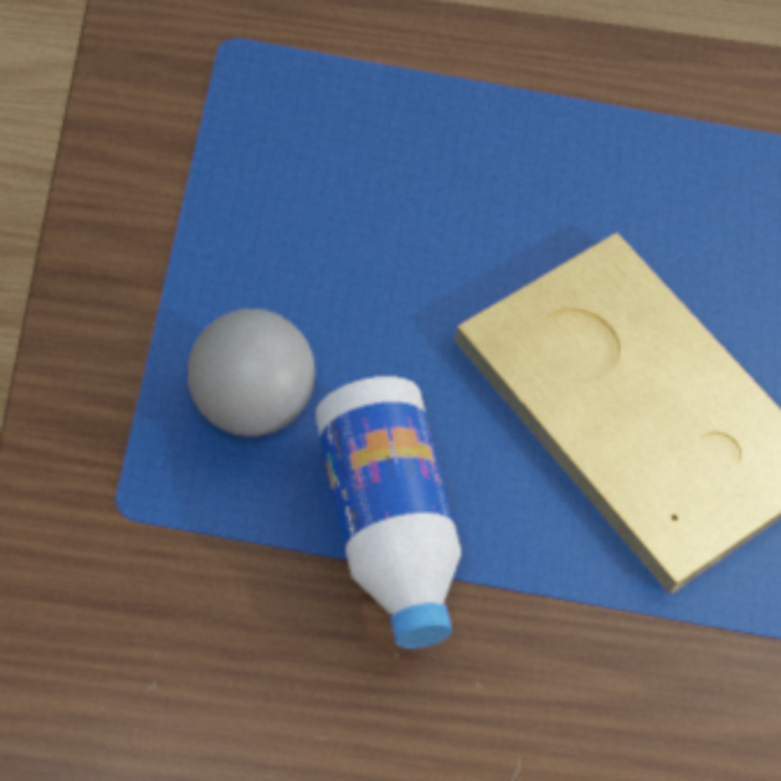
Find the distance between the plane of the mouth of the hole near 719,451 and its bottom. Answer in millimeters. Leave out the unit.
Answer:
3
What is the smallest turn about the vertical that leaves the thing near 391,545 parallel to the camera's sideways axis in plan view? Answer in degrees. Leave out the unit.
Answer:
78
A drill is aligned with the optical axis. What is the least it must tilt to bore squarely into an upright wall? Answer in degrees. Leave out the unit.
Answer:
59
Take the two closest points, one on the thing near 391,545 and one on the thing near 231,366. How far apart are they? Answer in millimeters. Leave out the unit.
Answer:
6
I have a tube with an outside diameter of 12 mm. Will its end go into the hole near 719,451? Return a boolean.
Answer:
true
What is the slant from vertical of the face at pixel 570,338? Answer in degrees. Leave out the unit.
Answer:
90
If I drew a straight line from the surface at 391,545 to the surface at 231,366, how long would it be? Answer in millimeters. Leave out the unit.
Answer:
132
